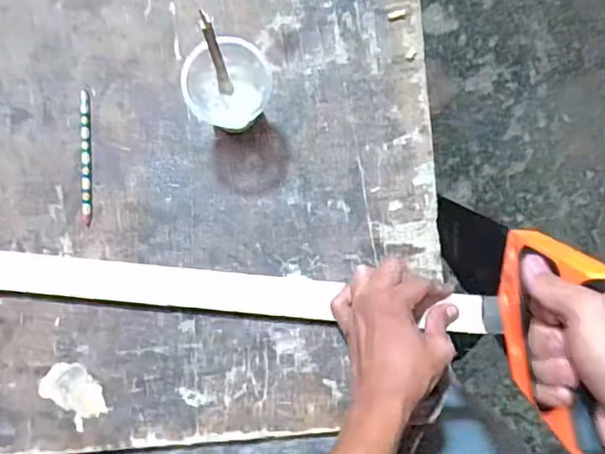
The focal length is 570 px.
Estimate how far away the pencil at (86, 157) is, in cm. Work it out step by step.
Edges: (84, 88), (87, 226)
Physical size across the line of sight ≈ 12.8 cm
Size in pixels = √((87 - 84)² + (226 - 88)²) = 138 px
Depth = focal length × physical size / size in pixels = 570 × 12.8 / 138 = 52.9 cm
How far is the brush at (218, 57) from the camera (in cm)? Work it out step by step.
Edges: (199, 9), (228, 95)
Physical size across the line of sight ≈ 7.4 cm
Size in pixels = √((228 - 199)² + (95 - 9)²) = 91 px
Depth = focal length × physical size / size in pixels = 570 × 7.4 / 91 = 46.4 cm
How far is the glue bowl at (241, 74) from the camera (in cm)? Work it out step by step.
Edges: (227, 36), (228, 130)
Physical size across the line of sight ≈ 8.1 cm
Size in pixels = √((228 - 227)² + (130 - 36)²) = 94 px
Depth = focal length × physical size / size in pixels = 570 × 8.1 / 94 = 49.1 cm
